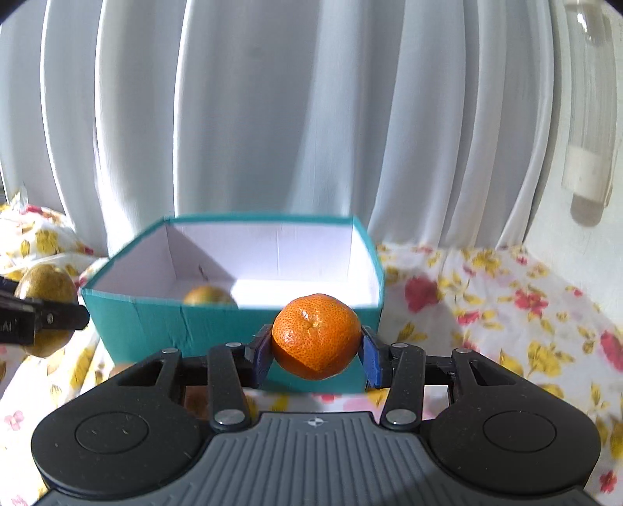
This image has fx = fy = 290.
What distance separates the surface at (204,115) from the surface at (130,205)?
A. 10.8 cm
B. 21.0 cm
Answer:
B
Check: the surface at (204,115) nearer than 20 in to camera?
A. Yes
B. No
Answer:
A
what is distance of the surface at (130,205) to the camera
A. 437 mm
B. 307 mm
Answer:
A
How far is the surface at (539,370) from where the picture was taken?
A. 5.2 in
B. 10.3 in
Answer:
B
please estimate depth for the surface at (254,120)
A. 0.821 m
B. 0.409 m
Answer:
B
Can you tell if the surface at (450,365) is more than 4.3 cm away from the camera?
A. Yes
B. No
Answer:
A
